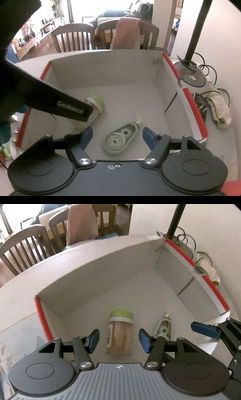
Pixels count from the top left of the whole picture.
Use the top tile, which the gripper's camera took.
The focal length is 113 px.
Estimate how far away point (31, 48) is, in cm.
207.1
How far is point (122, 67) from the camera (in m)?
0.278
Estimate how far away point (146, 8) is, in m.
1.188
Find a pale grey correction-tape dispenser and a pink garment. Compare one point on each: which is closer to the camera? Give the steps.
Pale grey correction-tape dispenser: pixel (120, 139), depth ~ 21.8 cm
Pink garment: pixel (126, 32), depth ~ 71.7 cm
Compare the depths: 21.8 < 71.7
Closer to the camera: pale grey correction-tape dispenser
